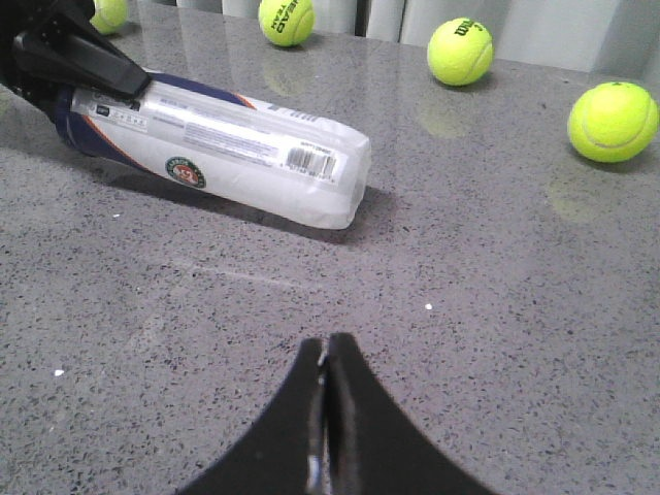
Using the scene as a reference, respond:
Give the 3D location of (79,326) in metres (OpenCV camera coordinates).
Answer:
(-0.141, 0.052, 0.292)

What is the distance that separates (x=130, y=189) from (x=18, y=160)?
107 millimetres

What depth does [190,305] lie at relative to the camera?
12.05 inches

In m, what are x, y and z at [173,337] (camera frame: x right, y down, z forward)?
(-0.086, 0.058, 0.288)

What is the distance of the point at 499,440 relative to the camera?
0.813 ft

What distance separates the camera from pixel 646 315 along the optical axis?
1.022 feet

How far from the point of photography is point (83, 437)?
0.243 m

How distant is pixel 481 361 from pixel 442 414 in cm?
4.2

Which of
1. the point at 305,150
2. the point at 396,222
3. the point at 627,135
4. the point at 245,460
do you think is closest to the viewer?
the point at 245,460

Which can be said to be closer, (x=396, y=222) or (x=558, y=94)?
(x=396, y=222)

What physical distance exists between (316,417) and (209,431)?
0.612 ft

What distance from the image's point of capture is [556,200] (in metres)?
0.398

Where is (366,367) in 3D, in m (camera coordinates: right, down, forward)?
(0.008, 0.025, 0.098)

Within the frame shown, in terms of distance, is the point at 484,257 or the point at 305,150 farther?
the point at 484,257

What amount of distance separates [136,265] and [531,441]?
0.250 metres

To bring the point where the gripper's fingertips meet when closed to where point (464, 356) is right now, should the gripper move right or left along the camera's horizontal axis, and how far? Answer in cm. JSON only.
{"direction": "right", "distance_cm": 7.4}

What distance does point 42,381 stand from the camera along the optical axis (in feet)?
0.870

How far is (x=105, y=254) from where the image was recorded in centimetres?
33.8

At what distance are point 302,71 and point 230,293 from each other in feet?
1.112

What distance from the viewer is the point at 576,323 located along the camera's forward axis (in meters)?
0.305

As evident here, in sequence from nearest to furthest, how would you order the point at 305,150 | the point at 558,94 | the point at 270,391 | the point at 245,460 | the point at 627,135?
the point at 245,460 → the point at 270,391 → the point at 305,150 → the point at 627,135 → the point at 558,94

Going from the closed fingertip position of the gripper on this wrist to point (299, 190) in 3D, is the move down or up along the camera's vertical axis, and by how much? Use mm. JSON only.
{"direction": "up", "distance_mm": 61}

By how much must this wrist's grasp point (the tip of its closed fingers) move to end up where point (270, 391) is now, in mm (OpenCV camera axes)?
(-32, 49, 148)

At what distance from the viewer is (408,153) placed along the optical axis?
446 mm

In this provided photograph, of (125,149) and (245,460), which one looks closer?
(245,460)

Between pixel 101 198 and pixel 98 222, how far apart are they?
0.029 metres

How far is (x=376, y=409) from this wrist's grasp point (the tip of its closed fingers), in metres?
0.035
